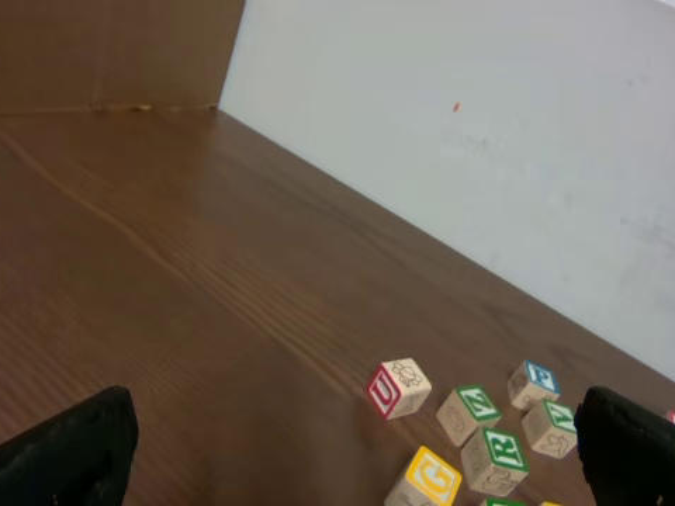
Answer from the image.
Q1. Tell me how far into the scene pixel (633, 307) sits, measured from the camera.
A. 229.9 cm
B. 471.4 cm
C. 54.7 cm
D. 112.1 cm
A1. C

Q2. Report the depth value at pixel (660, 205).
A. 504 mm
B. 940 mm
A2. A

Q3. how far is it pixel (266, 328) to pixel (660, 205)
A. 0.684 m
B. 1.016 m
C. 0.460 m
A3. C

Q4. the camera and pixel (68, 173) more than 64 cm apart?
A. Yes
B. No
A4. B

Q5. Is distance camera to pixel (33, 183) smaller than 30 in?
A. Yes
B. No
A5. A

